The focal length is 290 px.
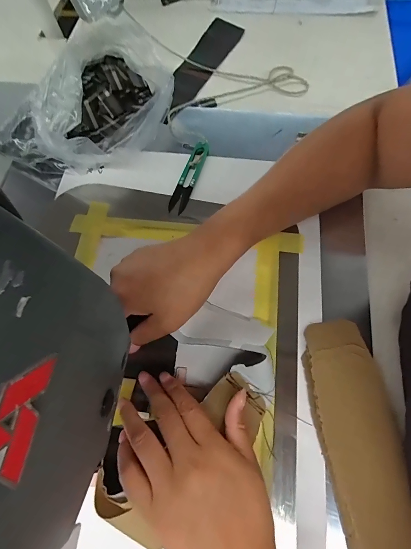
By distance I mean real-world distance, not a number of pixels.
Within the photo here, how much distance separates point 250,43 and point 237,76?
94mm

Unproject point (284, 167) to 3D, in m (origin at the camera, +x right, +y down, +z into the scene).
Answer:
(0.070, -0.096, 0.257)

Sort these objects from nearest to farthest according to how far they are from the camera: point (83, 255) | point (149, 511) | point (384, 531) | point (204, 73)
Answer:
1. point (149, 511)
2. point (384, 531)
3. point (83, 255)
4. point (204, 73)

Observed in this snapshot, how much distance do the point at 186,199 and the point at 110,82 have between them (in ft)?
0.68

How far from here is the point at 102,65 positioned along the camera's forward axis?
15.76 inches

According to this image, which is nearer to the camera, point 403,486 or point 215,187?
point 403,486

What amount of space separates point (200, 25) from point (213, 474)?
651 mm

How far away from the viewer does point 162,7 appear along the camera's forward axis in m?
0.52

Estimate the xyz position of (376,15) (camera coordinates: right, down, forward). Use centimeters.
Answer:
(28.9, -43.7, 48.4)

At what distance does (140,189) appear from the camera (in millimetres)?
363

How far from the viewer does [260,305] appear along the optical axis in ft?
0.99

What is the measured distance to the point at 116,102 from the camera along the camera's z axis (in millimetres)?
398

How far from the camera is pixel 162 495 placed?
0.635ft

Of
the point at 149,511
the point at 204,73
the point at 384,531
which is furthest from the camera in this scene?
the point at 204,73

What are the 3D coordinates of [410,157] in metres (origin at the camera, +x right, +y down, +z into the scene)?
(0.193, -0.110, 0.269)

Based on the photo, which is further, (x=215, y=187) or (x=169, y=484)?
(x=215, y=187)

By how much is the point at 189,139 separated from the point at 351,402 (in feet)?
1.17

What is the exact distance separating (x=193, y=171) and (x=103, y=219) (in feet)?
0.41

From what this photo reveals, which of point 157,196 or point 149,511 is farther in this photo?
point 157,196

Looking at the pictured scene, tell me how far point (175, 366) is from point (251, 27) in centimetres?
56.3

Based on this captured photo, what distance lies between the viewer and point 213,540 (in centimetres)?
18.4

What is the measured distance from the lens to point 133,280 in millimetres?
242

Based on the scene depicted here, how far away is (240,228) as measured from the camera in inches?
9.64
